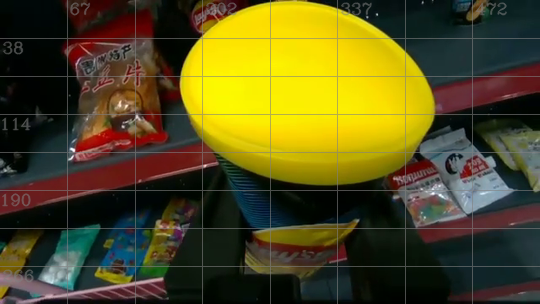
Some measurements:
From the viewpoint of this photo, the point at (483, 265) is 0.942 m away.
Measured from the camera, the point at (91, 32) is 0.508 m away.
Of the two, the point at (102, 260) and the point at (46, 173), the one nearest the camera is the point at (46, 173).
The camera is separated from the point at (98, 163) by 0.444 m.
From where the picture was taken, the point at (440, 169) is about 0.724 m away.
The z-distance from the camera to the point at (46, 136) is 0.564 m.
